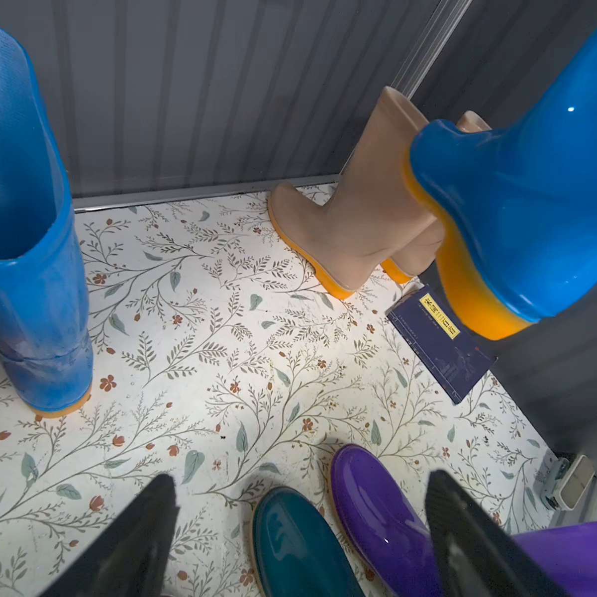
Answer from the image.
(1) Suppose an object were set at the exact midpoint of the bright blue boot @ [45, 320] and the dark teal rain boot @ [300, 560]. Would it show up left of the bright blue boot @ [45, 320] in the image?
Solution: No.
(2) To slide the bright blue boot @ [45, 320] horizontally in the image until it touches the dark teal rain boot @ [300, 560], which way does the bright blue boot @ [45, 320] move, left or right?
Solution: Right.
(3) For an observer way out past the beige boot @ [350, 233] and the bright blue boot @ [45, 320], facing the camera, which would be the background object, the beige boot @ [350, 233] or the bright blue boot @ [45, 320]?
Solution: The bright blue boot.
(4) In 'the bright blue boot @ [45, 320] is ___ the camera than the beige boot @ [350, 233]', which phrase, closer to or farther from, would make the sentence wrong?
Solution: Farther from.
